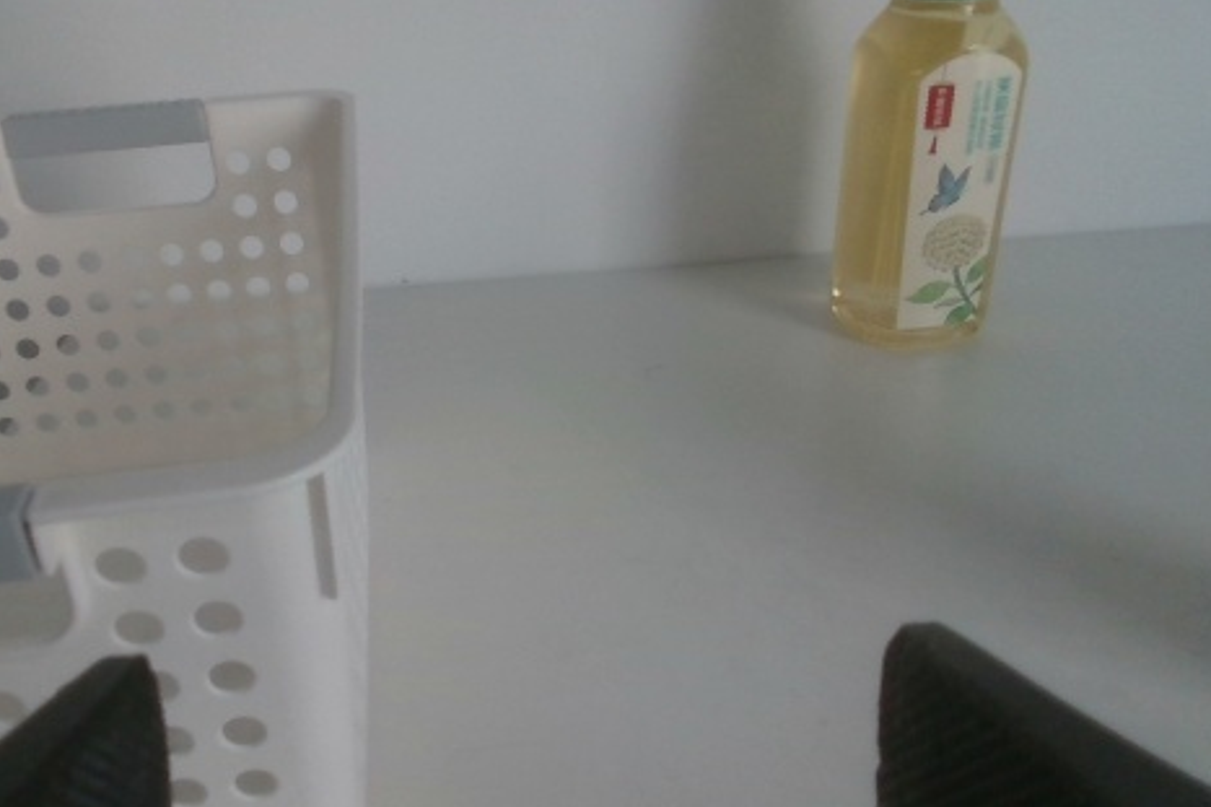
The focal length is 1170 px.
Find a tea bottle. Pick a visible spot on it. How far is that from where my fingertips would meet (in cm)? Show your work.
Where the fingertips would meet: at (544, 711), depth ≈ 11.9 cm
Tea bottle: at (932, 167), depth ≈ 48.1 cm
Ahead = object depth − fingertip depth = 48.1 − 11.9 = 36.2 cm
Right of the fingertips ≈ 17.0 cm
Down from the fingertips ≈ -13.6 cm
Distance = √(ahead² + right² + down²) = √(36.2² + 17.0² + (-13.6)²) = 42.2 cm
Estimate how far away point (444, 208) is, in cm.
60.7
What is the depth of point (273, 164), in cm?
42.3
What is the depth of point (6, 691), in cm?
22.4
